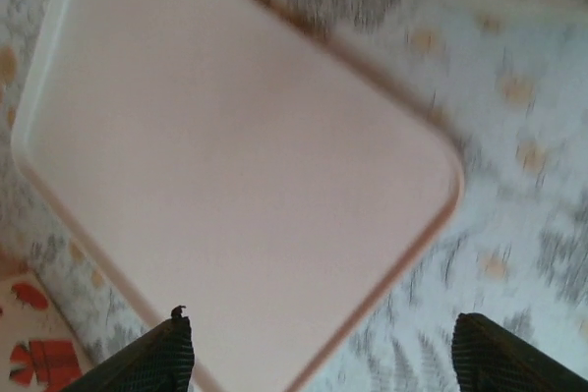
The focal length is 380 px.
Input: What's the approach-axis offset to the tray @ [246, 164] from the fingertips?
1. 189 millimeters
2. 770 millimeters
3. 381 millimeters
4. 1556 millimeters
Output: 1
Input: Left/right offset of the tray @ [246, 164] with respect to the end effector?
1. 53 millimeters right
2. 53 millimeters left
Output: 2
